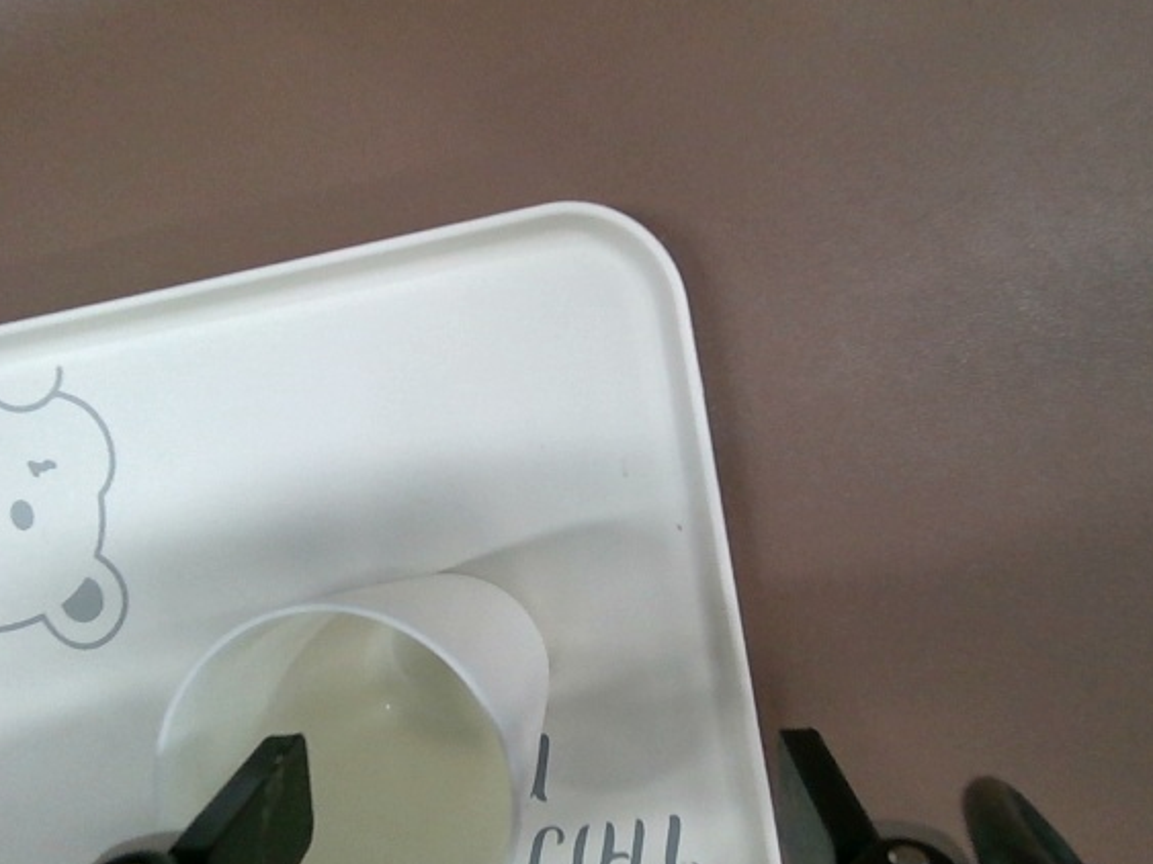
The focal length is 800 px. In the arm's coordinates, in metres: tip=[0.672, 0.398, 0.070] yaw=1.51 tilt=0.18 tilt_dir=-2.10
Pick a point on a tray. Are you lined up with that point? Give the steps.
Tray: pixel (445, 369)
Going straight down, the gripper lands at: (542, 744)
Gap right in the image ≈ -0.042 m
Gap up in the image ≈ 0.083 m
Image right, in the arm's axes = (cos(yaw), sin(yaw)) = (cos(1.51), sin(1.51)) = (0.061, 0.998)
Image up, in the arm's axes = (-sin(yaw), cos(yaw)) = (-0.998, 0.061)
Move = gap right × image right + gap up × image up = -0.042 × (0.061, 0.998) + 0.083 × (-0.998, 0.061) = (-0.085, -0.037) m
Goal = tip + move = (0.672, 0.398) + (-0.085, -0.037) = (0.587, 0.361) m
Distance to move = √((-0.085)² + (-0.037)²) = 0.093 m
Lined up (within 0.02 m)? 0.093 ≥ 0.02, so no
